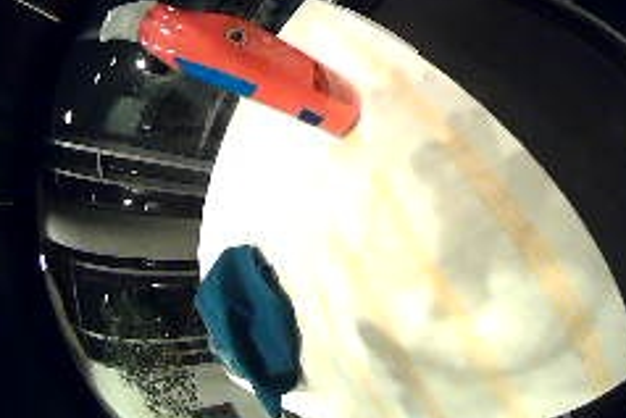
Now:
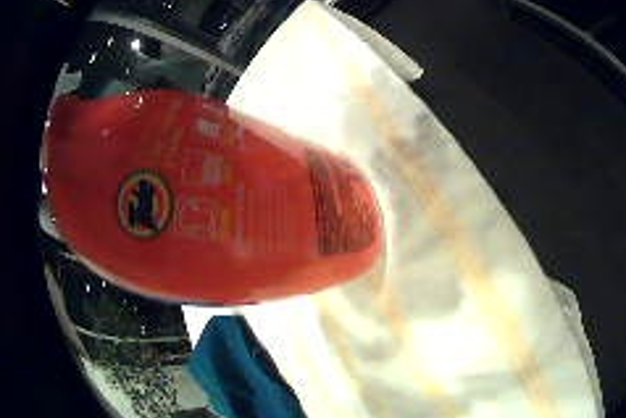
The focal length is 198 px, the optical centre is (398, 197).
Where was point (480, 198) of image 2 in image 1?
[420, 67]
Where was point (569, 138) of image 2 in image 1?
[562, 98]
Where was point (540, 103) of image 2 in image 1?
[531, 70]
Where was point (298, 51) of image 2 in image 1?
[305, 34]
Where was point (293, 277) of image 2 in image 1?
[298, 86]
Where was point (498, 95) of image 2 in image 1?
[491, 67]
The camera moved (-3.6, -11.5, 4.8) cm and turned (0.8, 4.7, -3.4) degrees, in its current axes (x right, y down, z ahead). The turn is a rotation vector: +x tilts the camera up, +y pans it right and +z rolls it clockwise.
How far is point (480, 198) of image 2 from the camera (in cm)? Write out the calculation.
In image 1: (420, 67)
Lens distortion: too large to triangulate
Depth by eye: about 11.5 cm
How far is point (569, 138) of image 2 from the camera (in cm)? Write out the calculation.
In image 1: (562, 98)
Lens distortion: too large to triangulate
Depth by eye: about 57.2 cm
